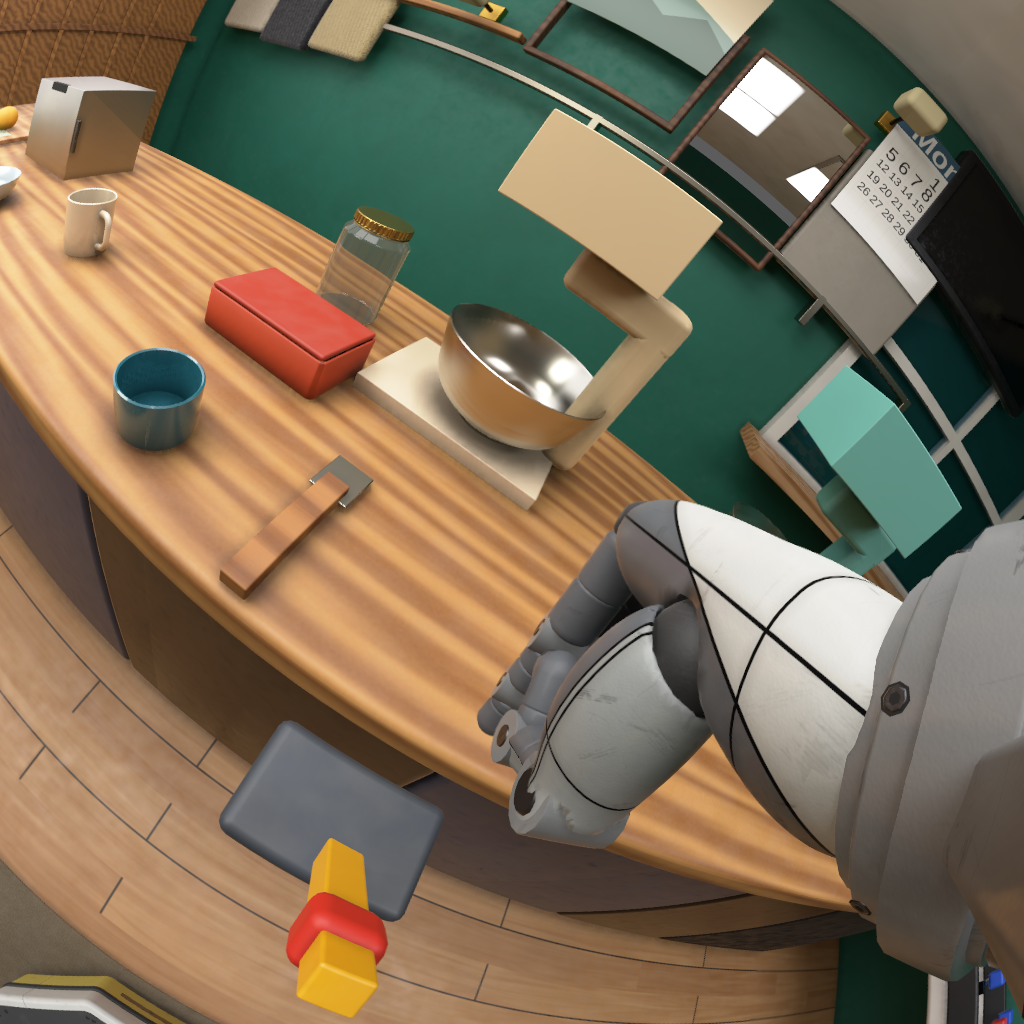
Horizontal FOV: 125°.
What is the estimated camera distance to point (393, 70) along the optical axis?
5.214ft

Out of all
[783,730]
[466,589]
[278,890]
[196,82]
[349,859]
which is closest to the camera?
[783,730]

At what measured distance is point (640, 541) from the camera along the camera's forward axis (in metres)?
0.112

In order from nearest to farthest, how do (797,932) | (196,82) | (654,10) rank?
(797,932), (654,10), (196,82)

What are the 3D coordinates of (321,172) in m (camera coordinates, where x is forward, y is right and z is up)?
(1.984, -1.057, 1.883)

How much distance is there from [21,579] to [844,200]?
3179mm

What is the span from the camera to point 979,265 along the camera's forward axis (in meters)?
1.171

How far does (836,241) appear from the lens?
1449 mm

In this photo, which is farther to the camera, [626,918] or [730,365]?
[730,365]

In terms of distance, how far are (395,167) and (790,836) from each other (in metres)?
2.833

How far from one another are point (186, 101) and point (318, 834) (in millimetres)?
3953

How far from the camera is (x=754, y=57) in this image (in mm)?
1106

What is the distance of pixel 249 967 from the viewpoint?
0.569 m

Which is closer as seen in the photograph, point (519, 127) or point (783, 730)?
point (783, 730)

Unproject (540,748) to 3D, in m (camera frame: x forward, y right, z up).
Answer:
(0.096, 0.006, -0.053)

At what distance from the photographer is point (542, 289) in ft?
6.902

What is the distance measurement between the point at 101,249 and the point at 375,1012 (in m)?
1.627

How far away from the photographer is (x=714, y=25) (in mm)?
1058

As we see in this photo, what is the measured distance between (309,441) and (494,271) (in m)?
1.959

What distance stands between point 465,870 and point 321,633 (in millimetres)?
899

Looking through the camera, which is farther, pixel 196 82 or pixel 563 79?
pixel 196 82

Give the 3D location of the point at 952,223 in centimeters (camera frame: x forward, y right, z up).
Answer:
(113.9, 196.7, 128.8)

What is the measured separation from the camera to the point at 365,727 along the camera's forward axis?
1.207ft
